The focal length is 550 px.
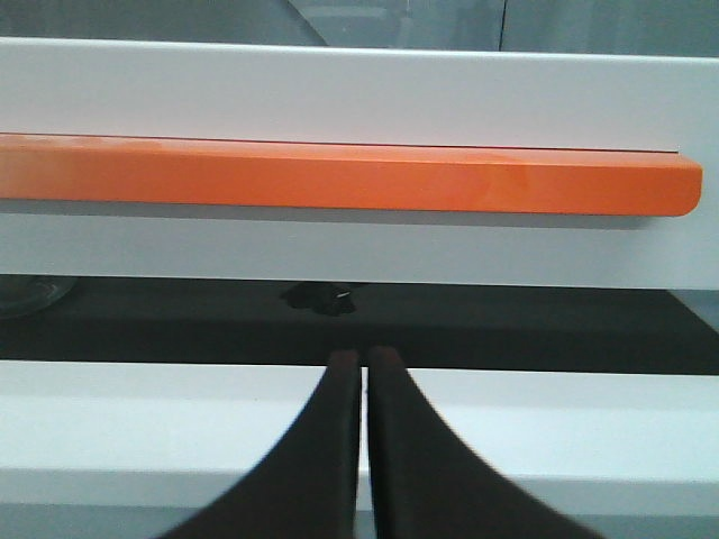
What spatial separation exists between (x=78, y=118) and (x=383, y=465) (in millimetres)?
210

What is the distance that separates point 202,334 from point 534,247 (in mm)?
200

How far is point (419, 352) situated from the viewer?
326mm

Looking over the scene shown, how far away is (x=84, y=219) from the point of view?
0.772 feet

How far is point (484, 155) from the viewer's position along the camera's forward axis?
222 millimetres

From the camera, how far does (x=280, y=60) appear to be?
21.9cm

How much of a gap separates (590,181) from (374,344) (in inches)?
6.46

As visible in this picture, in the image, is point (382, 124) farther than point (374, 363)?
Yes

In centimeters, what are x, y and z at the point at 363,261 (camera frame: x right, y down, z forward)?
(0.2, 0.4, 24.5)

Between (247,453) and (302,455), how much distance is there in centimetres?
15.7

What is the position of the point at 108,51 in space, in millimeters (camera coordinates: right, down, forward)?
(-97, -78, 218)

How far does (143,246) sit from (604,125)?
200 millimetres

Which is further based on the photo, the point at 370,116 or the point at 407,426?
the point at 370,116

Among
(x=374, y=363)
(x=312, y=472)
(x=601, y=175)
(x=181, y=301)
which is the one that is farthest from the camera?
(x=181, y=301)

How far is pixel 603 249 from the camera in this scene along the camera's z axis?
24.2 centimetres

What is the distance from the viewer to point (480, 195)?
21.6 cm

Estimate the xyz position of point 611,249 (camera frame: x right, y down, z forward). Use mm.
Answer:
(110, -1, 242)

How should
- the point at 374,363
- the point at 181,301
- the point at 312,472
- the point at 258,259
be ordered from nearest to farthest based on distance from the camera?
the point at 312,472
the point at 374,363
the point at 258,259
the point at 181,301

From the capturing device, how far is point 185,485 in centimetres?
21.7

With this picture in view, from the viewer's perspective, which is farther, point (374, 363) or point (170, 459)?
point (170, 459)

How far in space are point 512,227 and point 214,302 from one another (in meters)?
0.215

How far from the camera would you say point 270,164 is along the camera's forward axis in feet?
0.699

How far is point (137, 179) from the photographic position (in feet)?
0.703
